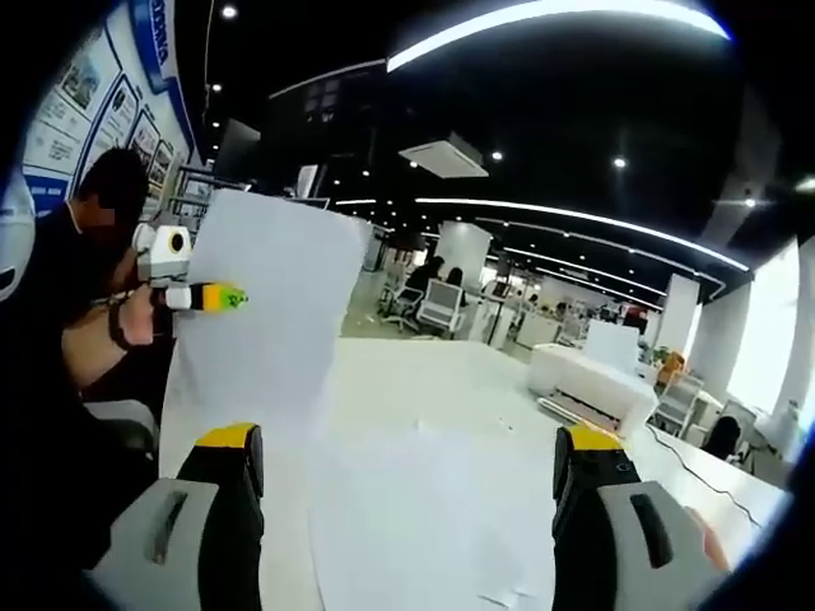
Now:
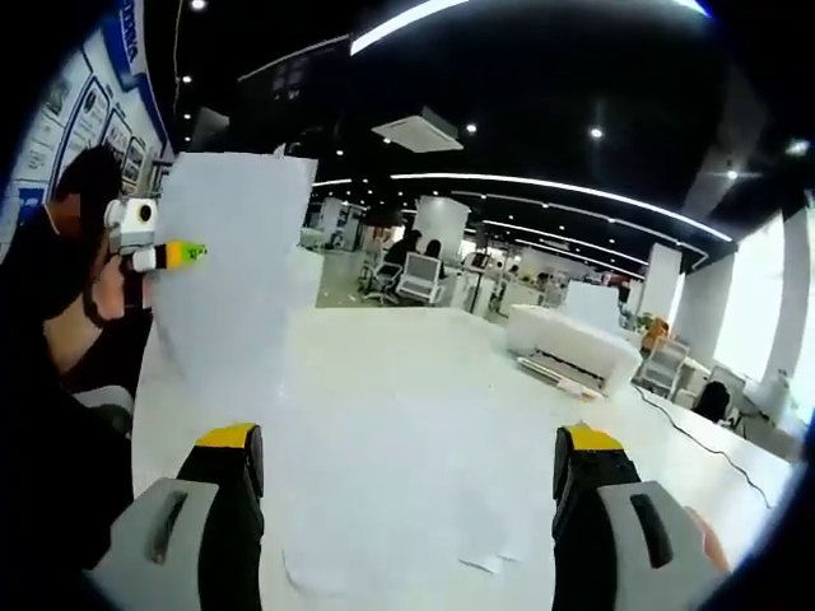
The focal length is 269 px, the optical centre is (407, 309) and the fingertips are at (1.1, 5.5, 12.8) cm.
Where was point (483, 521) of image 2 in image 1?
[500, 560]
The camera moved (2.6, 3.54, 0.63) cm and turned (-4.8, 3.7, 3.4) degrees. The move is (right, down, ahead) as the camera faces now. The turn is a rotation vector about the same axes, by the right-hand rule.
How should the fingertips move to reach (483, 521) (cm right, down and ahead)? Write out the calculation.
In image 1: (500, 560)
Lens distortion: too large to triangulate
Depth by eye ≈ 20.0 cm
Right of the camera ≈ 7.6 cm
Down from the camera ≈ 21.5 cm
Offset = (right, down, depth) − fingertips = (7.6, 21.5, 20.0) − (1.1, 5.5, 12.8) = (6.5, 16.0, 7.2) cm
Would closing now pinch that exact spot? no
